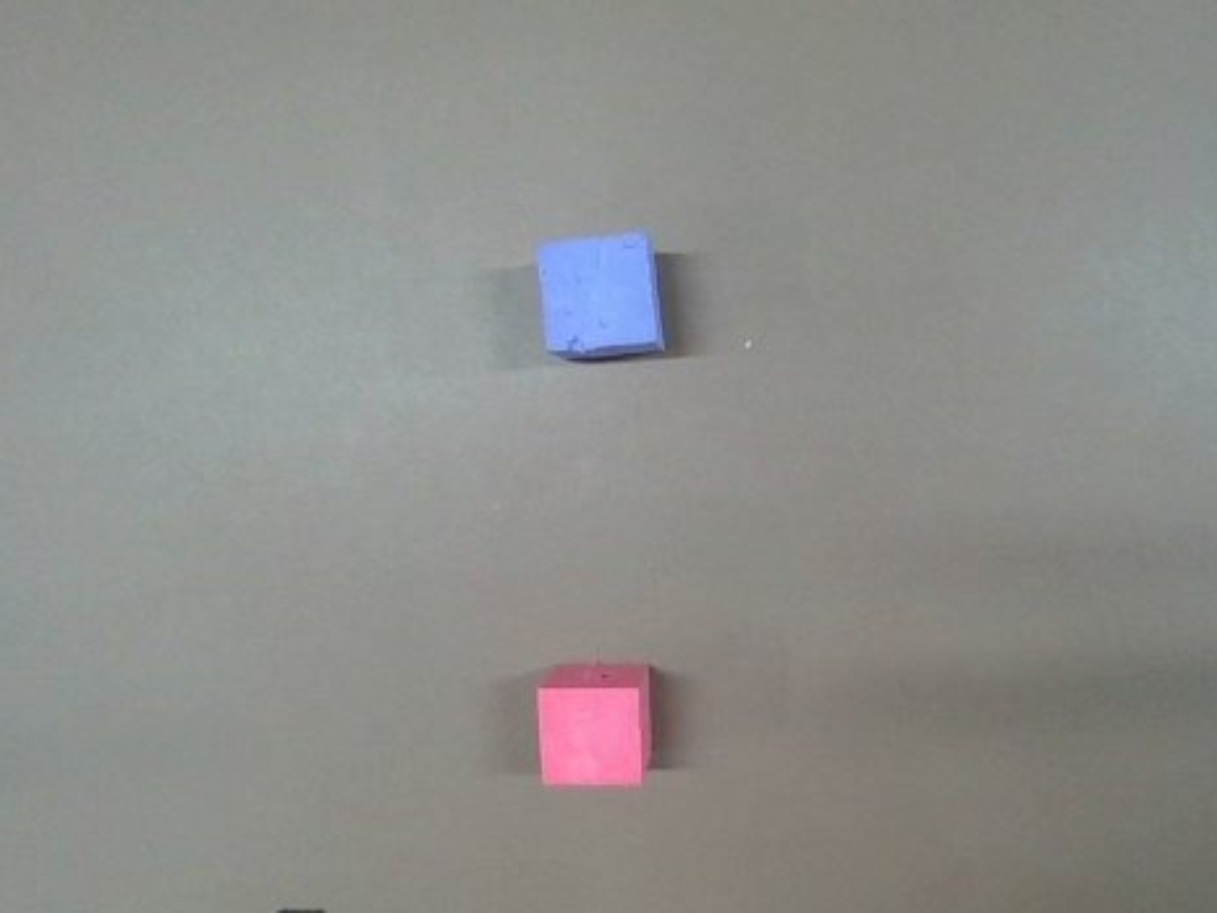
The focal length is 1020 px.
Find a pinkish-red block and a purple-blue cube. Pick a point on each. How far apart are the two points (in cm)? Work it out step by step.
Pinkish-red block: at (595, 702), depth ≈ 58.8 cm
Purple-blue cube: at (600, 307), depth ≈ 55.3 cm
Difference across the image ≈ 21.9 cm
Depth difference = 58.8 - 55.3 = 3.5 cm
Total distance = sqrt(difference across the image^2 + depth difference^2) = sqrt(21.9^2 + 3.5^2) = 22.2 cm
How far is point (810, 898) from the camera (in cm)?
66.3
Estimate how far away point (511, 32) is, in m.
0.585
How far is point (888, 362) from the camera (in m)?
0.608
